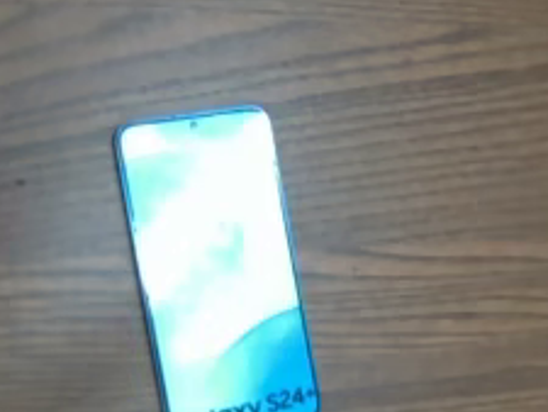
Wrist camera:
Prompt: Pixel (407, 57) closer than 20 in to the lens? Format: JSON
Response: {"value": true}

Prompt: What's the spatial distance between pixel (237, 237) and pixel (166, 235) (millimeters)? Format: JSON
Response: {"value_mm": 34}

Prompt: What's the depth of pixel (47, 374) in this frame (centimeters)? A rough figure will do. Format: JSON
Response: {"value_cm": 37}

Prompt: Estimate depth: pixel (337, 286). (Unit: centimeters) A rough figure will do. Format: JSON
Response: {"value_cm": 41}

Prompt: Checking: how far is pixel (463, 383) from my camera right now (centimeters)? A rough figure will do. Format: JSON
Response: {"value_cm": 42}

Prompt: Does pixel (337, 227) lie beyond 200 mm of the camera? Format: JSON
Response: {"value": true}

